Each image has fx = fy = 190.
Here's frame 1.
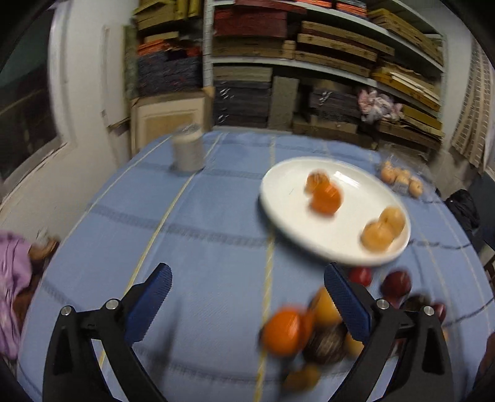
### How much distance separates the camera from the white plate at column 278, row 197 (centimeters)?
29.8 centimeters

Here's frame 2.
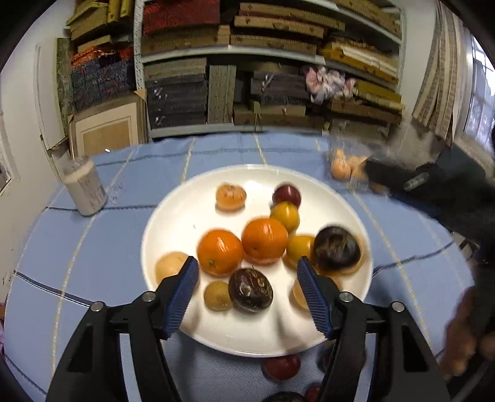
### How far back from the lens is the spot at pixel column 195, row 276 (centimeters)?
10.9 centimeters

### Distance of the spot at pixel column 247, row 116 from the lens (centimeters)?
111.6 centimeters

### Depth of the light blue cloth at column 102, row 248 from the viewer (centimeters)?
20.4 centimeters

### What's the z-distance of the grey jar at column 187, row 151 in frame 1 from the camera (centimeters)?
33.8 centimeters

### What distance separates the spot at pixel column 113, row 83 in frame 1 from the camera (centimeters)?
86.4 centimeters

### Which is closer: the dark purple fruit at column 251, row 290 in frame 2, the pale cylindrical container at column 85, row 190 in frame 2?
The dark purple fruit

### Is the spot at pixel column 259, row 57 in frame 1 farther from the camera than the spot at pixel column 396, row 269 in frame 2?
Yep

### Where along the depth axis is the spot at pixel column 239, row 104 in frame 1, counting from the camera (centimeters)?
116.3 centimeters

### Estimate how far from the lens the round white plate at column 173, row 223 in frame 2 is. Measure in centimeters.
22.2 centimeters

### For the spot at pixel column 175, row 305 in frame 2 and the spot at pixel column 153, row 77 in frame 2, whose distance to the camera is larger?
The spot at pixel column 153, row 77 in frame 2

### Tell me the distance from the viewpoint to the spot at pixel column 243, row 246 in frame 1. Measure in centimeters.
24.0 centimeters

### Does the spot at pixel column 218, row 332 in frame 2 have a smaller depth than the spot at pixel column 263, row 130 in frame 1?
Yep

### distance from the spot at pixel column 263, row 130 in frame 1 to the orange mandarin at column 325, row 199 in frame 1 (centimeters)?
113.8 centimeters

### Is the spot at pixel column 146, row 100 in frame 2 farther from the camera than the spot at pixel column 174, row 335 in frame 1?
Yep

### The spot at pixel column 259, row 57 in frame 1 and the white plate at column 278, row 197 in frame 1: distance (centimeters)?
113.9 centimeters

